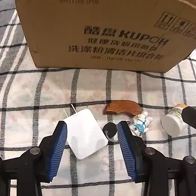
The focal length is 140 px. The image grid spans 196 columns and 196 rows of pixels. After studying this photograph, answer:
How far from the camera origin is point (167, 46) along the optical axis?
158 millimetres

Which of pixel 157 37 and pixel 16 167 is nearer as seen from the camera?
pixel 16 167

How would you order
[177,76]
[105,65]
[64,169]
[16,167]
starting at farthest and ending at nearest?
[177,76] → [105,65] → [64,169] → [16,167]

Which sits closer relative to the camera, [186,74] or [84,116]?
[84,116]

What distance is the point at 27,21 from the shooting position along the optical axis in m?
0.108

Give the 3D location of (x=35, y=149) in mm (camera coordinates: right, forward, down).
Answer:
(-39, 80, 33)

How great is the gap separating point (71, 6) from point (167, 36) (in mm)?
112

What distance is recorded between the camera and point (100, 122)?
0.198m

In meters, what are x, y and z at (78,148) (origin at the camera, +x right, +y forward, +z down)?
(-0.023, 0.161, 0.061)

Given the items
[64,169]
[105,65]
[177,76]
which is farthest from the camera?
[177,76]

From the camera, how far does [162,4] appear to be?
96mm

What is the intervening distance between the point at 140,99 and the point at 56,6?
18.0 centimetres

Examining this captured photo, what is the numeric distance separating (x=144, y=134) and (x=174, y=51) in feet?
0.426

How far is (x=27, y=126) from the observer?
0.175m

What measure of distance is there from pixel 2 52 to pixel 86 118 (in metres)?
0.188

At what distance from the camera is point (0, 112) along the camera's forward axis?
171 millimetres

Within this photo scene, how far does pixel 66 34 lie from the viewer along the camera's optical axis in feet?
0.444

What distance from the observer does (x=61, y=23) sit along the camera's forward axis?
11.8 cm

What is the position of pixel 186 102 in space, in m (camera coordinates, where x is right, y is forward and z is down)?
(0.173, 0.239, 0.012)

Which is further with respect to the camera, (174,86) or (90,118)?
(174,86)

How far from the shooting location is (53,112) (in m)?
0.189

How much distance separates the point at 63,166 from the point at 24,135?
0.222 feet

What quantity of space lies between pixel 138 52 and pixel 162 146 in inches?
5.89
